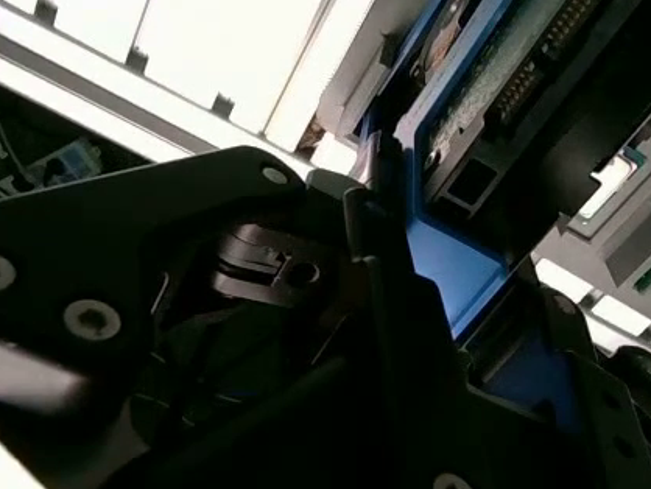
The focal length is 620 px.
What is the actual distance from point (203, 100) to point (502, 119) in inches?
7.14

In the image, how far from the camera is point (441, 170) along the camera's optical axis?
0.131m

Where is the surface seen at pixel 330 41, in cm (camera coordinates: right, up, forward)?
(0.3, 8.3, 25.2)

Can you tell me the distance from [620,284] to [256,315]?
0.203 m

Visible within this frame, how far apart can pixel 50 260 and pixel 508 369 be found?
8.2cm

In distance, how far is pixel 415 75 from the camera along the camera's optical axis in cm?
20.5

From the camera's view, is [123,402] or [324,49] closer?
[123,402]

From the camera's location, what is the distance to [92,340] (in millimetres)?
69

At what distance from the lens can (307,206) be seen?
0.116m

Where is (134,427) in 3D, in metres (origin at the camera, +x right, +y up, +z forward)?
(-0.022, -0.021, 0.073)

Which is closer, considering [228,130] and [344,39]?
[344,39]

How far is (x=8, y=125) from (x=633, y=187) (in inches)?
48.02

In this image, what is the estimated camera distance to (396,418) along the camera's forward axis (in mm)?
71

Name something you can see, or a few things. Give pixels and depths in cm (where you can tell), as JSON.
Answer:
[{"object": "blue rail", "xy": [436, 270]}, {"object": "disk", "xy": [545, 36], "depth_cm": 11.2}]

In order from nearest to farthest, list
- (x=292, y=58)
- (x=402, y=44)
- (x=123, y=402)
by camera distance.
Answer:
(x=123, y=402) < (x=402, y=44) < (x=292, y=58)

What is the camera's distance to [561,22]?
10.9cm

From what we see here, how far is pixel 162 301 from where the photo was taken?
3.82 inches

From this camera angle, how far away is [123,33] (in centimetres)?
26.2
